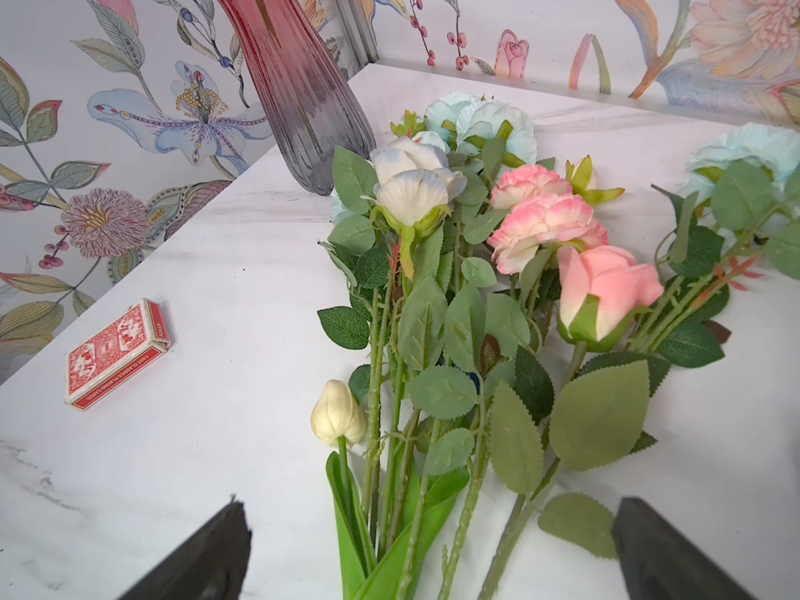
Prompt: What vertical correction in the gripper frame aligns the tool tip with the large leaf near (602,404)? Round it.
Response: Down 5 centimetres.

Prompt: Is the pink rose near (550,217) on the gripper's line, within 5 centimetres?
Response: Nope.

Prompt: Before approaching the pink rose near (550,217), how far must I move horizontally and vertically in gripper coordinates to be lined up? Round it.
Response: Right 7 centimetres / up 4 centimetres.

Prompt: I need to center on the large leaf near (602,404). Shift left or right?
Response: Right.

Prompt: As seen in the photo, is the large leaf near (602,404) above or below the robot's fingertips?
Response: Above.

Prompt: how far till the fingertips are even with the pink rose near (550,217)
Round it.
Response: Around 17 centimetres.

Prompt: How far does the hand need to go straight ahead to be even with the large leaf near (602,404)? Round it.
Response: Around 11 centimetres.

